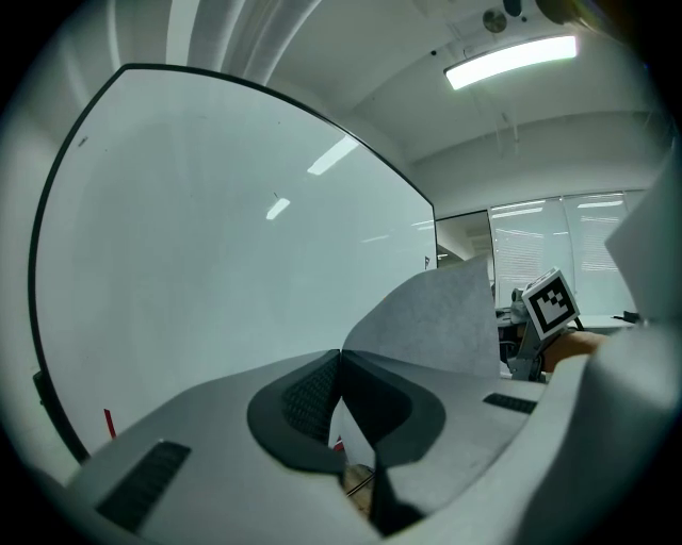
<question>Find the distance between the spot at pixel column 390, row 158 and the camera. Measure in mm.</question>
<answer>It's about 2223 mm away.</answer>
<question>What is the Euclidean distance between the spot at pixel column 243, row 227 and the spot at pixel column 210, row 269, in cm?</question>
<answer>Roughly 7.8 cm in a straight line.</answer>
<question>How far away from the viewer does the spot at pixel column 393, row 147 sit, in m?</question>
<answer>Estimated at 2.290 m.</answer>
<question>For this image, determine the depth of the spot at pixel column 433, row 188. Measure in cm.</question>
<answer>Depth: 253.0 cm.</answer>
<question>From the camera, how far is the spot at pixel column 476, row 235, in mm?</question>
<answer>Roughly 2196 mm from the viewpoint.</answer>
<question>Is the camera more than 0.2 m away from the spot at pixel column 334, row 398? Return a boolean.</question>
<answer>False</answer>
